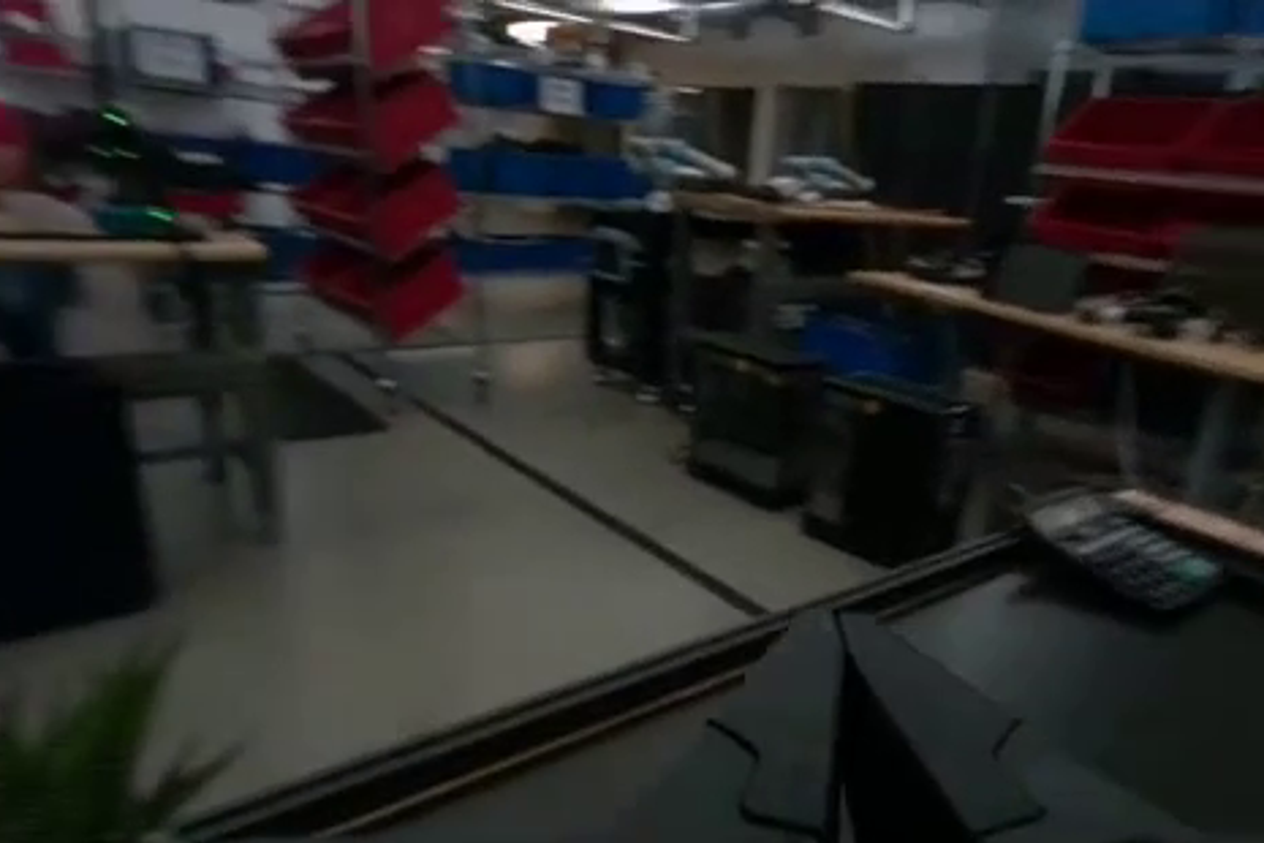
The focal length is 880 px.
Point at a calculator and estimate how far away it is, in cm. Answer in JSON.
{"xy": [1118, 547], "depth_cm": 74.7}
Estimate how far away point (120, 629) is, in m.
2.060
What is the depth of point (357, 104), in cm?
325.8
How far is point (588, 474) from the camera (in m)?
3.246
